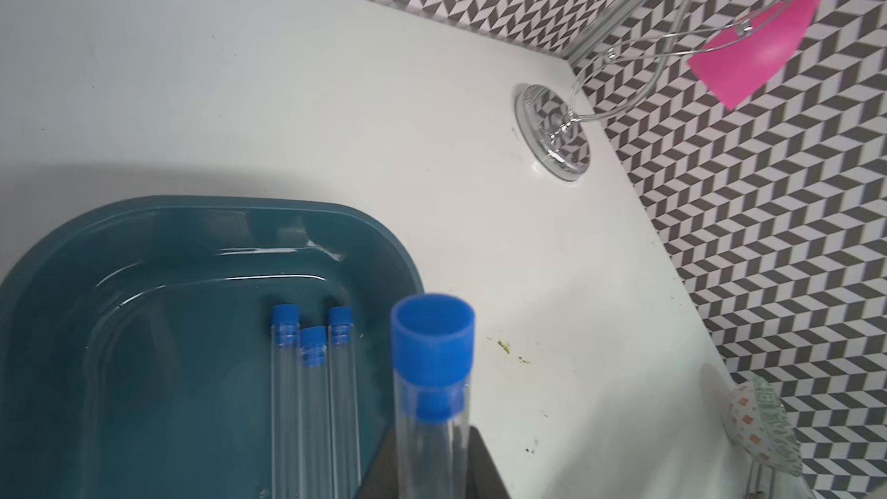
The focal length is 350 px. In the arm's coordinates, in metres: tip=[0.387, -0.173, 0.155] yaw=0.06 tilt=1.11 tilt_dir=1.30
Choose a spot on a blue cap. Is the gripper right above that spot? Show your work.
Blue cap: at (313, 336)
Where the gripper would land: (277, 448)
Offset right in the picture: about 0.008 m
Offset up in the picture: about 0.057 m
Picture right, in the arm's axes = (cos(yaw), sin(yaw)) = (cos(0.06), sin(0.06)) = (0.998, 0.060)
Picture up, in the arm's axes = (-sin(yaw), cos(yaw)) = (-0.060, 0.998)
Move = offset right * picture right + offset up * picture up = 0.008 * (0.998, 0.060) + 0.057 * (-0.060, 0.998) = (0.005, 0.057) m
Target = tip + move = (0.387, -0.173) + (0.005, 0.057) = (0.392, -0.116) m
Length of the move = sqrt(0.005^2 + 0.057^2) = 0.057 m
Lined up (within 0.02 m)? 0.057 >= 0.02, so no
